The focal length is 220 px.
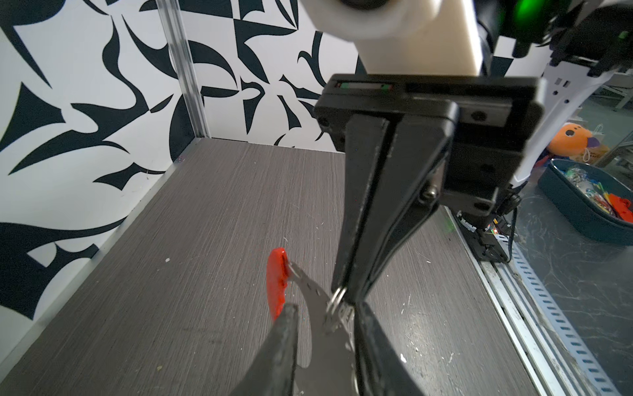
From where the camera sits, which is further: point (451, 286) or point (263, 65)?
point (263, 65)

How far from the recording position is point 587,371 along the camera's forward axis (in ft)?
1.131

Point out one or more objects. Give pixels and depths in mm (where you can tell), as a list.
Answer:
- keyring (337, 296)
- blue bin (582, 205): 557 mm

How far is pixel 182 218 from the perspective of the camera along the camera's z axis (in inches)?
18.27

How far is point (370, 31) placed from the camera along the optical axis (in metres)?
0.062

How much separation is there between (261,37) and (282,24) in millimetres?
63

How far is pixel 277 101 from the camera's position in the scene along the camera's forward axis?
2.227ft

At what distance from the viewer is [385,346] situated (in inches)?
2.45

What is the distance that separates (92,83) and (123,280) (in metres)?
0.323

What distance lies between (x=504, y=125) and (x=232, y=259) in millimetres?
430

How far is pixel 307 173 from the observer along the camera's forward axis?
24.49 inches

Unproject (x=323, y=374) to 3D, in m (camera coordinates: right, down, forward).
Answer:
(0.000, 0.047, 0.061)

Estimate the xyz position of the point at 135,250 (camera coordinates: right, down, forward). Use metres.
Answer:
(-0.345, 0.105, 0.403)

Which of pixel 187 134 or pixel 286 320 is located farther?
pixel 187 134

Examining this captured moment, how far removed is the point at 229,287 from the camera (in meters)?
0.376

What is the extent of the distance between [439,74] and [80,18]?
0.563 metres

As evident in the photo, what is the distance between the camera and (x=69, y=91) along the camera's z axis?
35.5 centimetres

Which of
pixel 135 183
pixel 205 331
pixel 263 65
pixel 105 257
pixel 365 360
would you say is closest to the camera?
pixel 365 360
